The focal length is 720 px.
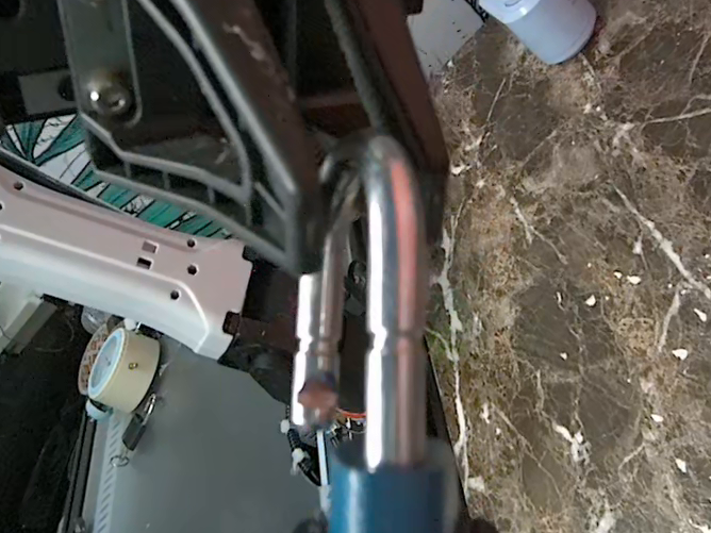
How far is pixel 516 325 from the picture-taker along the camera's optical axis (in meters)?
0.50

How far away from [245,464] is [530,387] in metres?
0.31

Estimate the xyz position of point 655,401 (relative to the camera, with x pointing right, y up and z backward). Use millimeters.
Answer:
(165, -67, -402)

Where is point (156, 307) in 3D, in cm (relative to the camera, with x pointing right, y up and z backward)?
(-12.2, -2.1, -46.2)

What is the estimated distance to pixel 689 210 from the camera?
0.43 m

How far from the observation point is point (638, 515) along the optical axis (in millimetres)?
390

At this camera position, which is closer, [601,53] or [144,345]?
[601,53]

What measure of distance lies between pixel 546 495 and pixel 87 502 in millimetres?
641

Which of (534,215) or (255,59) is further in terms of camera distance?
(534,215)

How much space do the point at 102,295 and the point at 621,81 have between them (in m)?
0.38

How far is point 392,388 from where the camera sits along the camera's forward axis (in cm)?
7.8

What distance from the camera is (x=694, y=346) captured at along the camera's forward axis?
0.40 m

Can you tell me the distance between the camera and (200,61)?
98mm

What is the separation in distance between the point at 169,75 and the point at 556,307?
0.39 meters

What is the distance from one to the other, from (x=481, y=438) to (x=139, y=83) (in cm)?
40.0

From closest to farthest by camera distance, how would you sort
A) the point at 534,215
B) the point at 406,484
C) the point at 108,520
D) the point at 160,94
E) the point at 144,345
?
1. the point at 406,484
2. the point at 160,94
3. the point at 534,215
4. the point at 108,520
5. the point at 144,345

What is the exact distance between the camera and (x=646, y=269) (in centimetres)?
43.5

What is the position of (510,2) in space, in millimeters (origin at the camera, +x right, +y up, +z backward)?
(120, 191, -525)

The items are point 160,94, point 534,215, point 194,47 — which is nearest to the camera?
point 194,47

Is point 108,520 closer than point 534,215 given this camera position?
No

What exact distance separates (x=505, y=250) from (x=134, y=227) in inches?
10.27

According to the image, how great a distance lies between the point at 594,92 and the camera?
20.50 inches

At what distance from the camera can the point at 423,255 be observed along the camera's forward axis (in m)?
0.08
